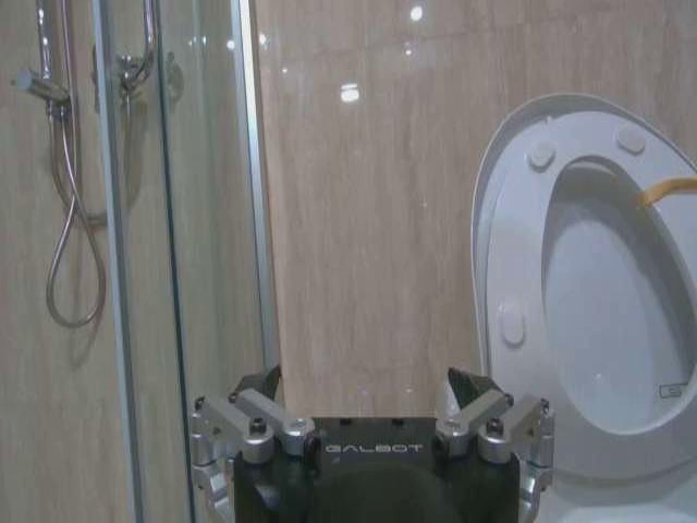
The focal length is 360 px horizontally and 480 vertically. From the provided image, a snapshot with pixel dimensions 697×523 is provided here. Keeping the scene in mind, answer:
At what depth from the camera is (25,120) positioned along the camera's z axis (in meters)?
0.958

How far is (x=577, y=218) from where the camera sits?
0.588m

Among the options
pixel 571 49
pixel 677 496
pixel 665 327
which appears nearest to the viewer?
pixel 677 496

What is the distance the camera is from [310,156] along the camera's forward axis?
886 millimetres

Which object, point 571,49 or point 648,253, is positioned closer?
point 648,253

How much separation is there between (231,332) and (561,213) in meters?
0.635

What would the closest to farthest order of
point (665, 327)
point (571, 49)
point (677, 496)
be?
point (677, 496) < point (665, 327) < point (571, 49)

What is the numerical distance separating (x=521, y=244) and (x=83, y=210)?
39.78 inches

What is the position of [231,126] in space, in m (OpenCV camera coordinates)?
(-0.271, -0.235, 0.796)

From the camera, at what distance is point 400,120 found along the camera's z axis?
2.872 ft

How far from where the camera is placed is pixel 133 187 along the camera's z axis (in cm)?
41.8

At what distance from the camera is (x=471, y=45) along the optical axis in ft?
2.866

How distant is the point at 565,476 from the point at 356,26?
839 millimetres

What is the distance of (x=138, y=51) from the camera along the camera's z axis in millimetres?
477

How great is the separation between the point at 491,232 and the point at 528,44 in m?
0.556

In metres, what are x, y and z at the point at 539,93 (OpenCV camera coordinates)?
(0.460, -0.316, 0.854)

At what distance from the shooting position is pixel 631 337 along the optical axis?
55.9cm

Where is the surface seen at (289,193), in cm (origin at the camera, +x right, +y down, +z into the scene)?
(-15.6, -13.6, 88.4)

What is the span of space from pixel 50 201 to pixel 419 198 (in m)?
0.976

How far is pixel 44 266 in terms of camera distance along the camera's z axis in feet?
3.054

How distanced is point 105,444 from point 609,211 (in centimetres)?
117.5

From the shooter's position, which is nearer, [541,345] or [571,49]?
[541,345]

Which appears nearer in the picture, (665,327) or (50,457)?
(665,327)
